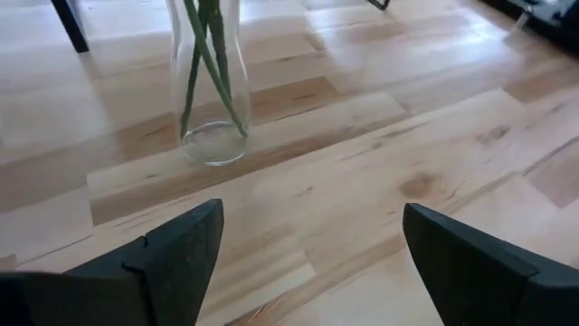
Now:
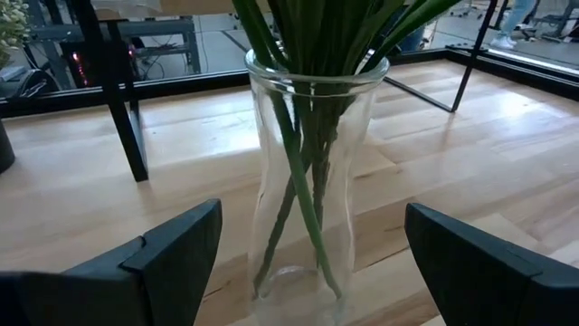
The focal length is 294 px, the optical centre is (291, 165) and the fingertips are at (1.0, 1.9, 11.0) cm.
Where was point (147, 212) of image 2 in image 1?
[91, 77]
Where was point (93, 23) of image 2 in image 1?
out of view
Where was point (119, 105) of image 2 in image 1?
out of view
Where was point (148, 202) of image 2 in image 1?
[91, 70]
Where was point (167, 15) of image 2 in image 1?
out of view
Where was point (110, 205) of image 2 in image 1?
[54, 70]
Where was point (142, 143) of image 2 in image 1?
[78, 16]
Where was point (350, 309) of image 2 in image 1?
[254, 145]
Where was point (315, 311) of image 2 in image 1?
[228, 146]
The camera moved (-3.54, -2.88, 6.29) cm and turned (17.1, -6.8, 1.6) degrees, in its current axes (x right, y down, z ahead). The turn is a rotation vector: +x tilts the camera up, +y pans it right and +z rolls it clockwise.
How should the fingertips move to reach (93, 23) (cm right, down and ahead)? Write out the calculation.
Same point in image 1: out of view, so can't triangulate
Estimated depth ≈ 19.1 cm
Right of the camera ≈ -13.0 cm
Down from the camera ≈ -9.4 cm
From the fingertips = (right, down, depth) - fingertips = (-13.0, -9.4, 19.1) - (1.0, 1.9, 11.0) = (-14.0, -11.3, 8.1) cm
Would the fingertips close on that exact spot? no
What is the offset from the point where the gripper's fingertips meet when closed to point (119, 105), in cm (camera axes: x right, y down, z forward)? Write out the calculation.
Same point in image 1: out of view, so can't triangulate
Estimated depth ≈ 22.5 cm
Right of the camera = (x - centre x) · depth / focal length = (119 - 291) · 22.5 / 294 = -13.2 cm
Down from the camera = (y - centre y) · depth / focal length = (105 - 165) · 22.5 / 294 = -4.6 cm
From the fingertips = (right, down, depth) - fingertips = (-13.2, -4.6, 22.5) - (1.0, 1.9, 11.0) = (-14.2, -6.5, 11.5) cm
Would the fingertips close on that exact spot? no
